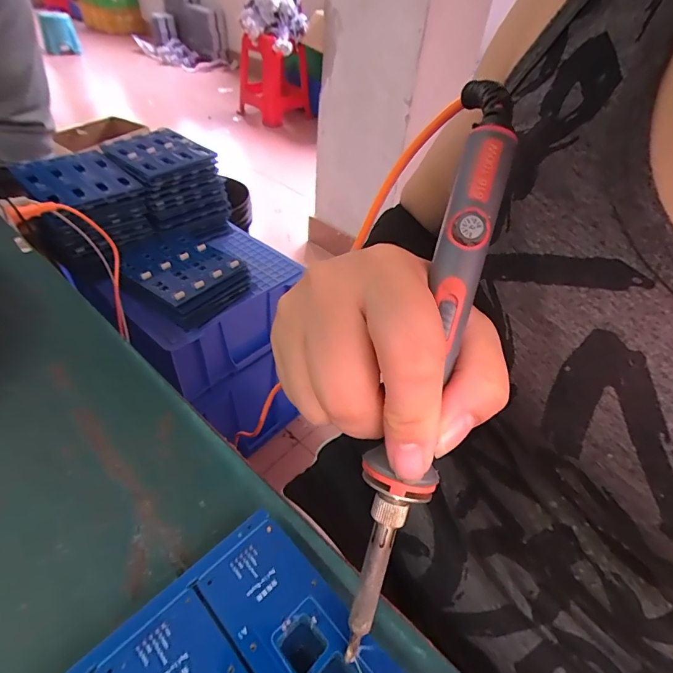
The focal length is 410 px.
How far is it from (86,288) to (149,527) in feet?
2.46

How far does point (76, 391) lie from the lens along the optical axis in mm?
249

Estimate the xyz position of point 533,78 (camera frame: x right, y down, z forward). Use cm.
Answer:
(9.0, -11.8, 18.6)

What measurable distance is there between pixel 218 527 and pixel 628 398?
0.593 feet

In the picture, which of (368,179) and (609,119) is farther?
(368,179)

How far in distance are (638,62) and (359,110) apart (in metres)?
1.38

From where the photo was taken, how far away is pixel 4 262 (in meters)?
0.33

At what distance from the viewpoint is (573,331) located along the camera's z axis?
14.4 cm

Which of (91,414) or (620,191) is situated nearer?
(620,191)

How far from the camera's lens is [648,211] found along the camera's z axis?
0.455 feet

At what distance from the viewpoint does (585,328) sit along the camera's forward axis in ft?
0.47

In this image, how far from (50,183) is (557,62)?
0.90 m

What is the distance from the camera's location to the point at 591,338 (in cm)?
14.0

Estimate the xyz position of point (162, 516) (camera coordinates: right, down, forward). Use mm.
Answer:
(-85, 88, 198)

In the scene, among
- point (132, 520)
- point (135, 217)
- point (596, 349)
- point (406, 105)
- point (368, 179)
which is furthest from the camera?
point (368, 179)

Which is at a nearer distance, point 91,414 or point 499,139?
point 499,139

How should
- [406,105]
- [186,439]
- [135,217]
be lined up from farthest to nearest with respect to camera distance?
[406,105] > [135,217] > [186,439]

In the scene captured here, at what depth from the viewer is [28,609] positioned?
17.0cm

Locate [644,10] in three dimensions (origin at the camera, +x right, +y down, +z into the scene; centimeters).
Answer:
(11.5, -12.2, 15.2)

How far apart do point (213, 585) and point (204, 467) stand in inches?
2.46

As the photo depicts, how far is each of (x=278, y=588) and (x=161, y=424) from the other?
0.375 feet

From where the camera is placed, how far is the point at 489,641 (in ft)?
0.73

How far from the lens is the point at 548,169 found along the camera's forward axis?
16.5 cm
